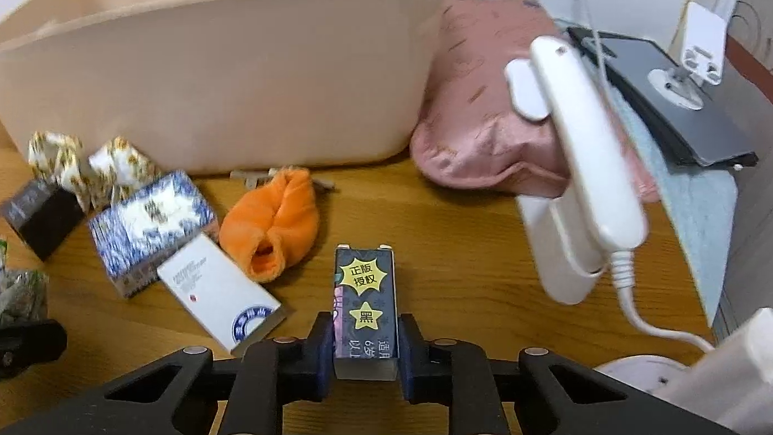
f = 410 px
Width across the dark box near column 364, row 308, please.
2.0 centimetres
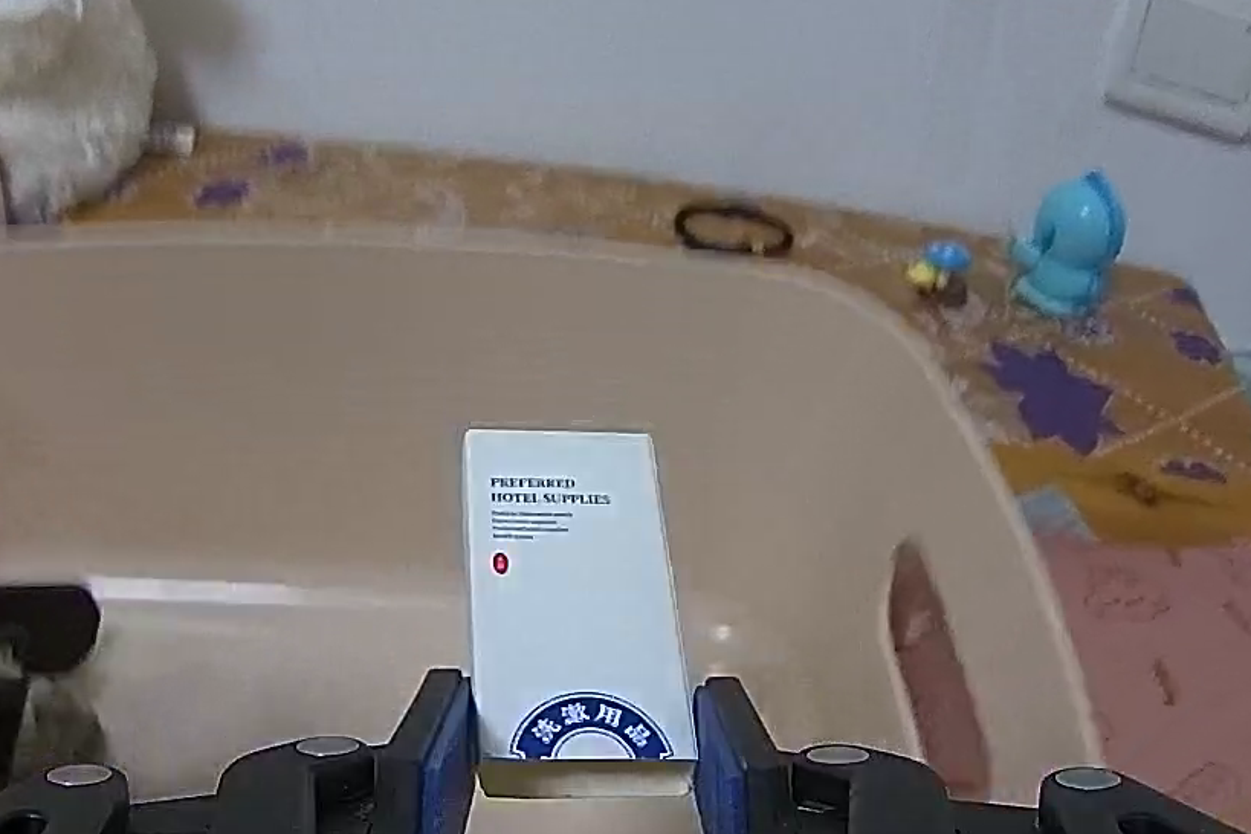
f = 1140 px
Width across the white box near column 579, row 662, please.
2.7 centimetres
